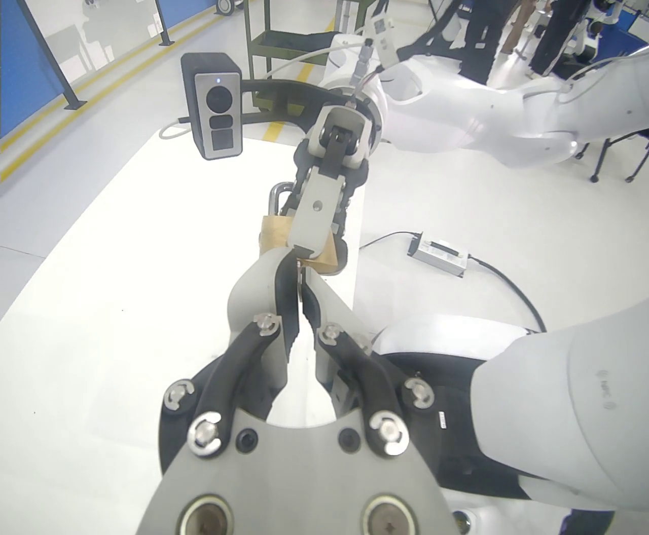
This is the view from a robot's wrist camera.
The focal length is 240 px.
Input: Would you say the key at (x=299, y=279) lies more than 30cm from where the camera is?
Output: no
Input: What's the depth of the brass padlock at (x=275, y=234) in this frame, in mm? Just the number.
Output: 142
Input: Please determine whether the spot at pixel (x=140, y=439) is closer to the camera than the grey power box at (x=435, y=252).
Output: yes
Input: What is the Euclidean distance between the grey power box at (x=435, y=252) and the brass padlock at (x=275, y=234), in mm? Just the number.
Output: 1222
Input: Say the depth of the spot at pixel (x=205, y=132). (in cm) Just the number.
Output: 17.6
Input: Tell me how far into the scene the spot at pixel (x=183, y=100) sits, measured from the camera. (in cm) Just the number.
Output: 192.1
